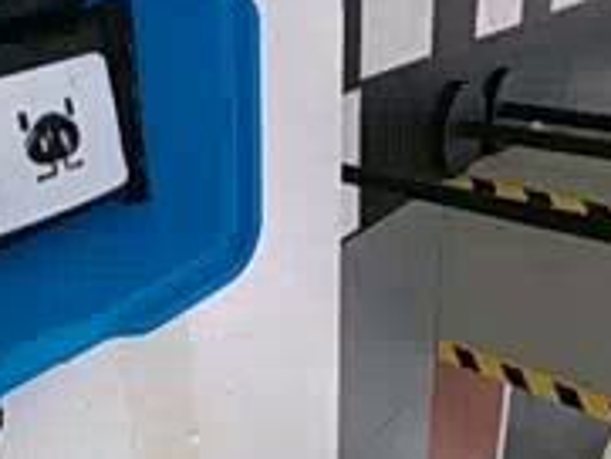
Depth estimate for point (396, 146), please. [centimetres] 223.0 cm.
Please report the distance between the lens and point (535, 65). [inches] Close to 120.1 in.
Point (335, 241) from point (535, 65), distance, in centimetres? Close to 276.7 cm.
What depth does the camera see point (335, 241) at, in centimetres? 53.5 cm.
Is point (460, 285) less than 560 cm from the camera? Yep.
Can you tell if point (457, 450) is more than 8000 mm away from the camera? Nope.
